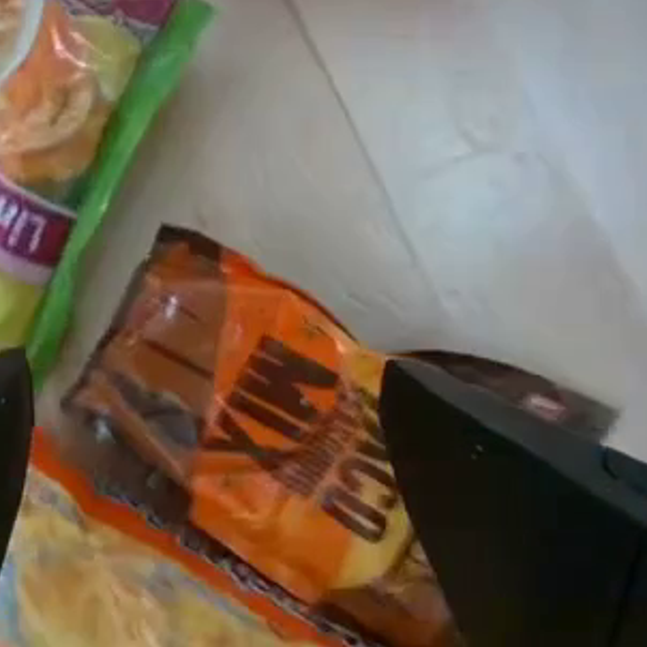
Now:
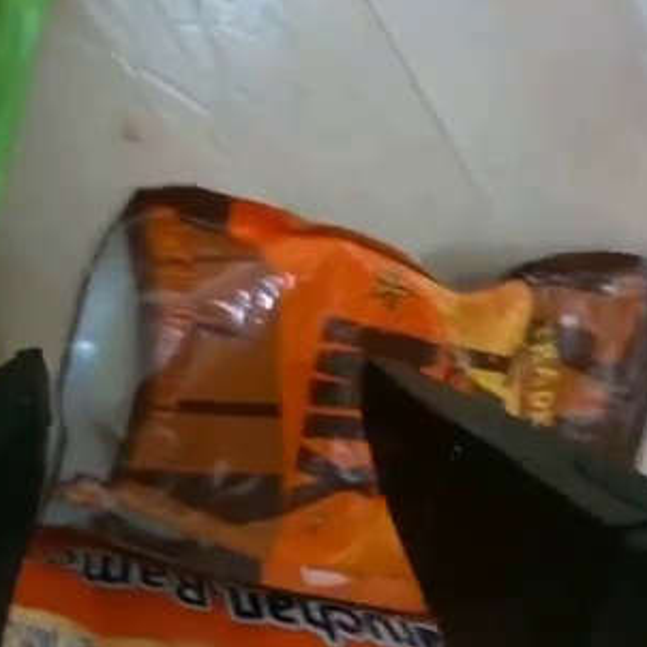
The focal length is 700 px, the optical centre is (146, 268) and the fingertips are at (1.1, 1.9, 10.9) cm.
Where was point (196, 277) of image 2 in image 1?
[178, 277]
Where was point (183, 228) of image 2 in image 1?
[189, 256]
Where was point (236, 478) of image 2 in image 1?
[172, 405]
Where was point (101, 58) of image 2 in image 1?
[195, 179]
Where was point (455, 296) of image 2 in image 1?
[356, 347]
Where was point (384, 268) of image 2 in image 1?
[311, 315]
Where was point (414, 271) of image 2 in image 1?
[333, 323]
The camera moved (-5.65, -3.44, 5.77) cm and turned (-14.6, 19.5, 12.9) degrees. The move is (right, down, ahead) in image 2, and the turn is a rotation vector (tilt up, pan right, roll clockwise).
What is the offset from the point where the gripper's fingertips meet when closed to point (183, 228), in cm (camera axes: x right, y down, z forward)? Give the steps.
In image 1: (189, 256)
Lens distortion: small
With the camera's turn undone = (189, 256) rotated by (14.6, -19.5, -12.9) degrees = (-83, 87)
Parallax in x = -83 − 183 = -266 px
Pixels from centre = -83 − 146 = -229 px
Depth = (focal length × move right − pixels from centre × move ahead) ÷ parallax = (700 × (-5.65) − (-229) × 5.77) ÷ (-266) = (-3955 − (-1321.33)) ÷ (-266) = -2633.67 ÷ (-266) = 9.9 cm
Right of the camera = (x − centre x) × depth ÷ focal length = (183 − 146) × 9.9 ÷ 700 = 0.5 cm
Down from the camera = (y − centre y) × depth ÷ focal length = (228 − 268) × 9.9 ÷ 700 = -0.6 cm
From the fingertips = (right, down, depth) − fingertips = (0.5, -0.6, 9.9) − (1.1, 1.9, 10.9) = (-0.6, -2.5, -1.0) cm
Would closing now pinch that exact spot? no
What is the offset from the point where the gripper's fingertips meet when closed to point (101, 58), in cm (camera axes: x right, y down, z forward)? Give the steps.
In image 1: (195, 179)
Lens distortion: small
With the camera's turn undone = (195, 179) rotated by (14.6, -19.5, -12.9) degrees = (-99, -2)
Parallax in x = -99 − 101 = -200 px
Pixels from centre = -99 − 146 = -245 px
Depth = (focal length × move right − pixels from centre × move ahead) ÷ parallax = (700 × (-5.65) − (-245) × 5.77) ÷ (-200) = (-3955 − (-1413.65)) ÷ (-200) = -2541.35 ÷ (-200) = 12.7 cm
Right of the camera = (x − centre x) × depth ÷ focal length = (101 − 146) × 12.7 ÷ 700 = -0.8 cm
Down from the camera = (y − centre y) × depth ÷ focal length = (58 − 268) × 12.7 ÷ 700 = -3.8 cm
From the fingertips = (right, down, depth) − fingertips = (-0.8, -3.8, 12.7) − (1.1, 1.9, 10.9) = (-1.9, -5.7, 1.8) cm
Would closing now pinch that exact spot? no
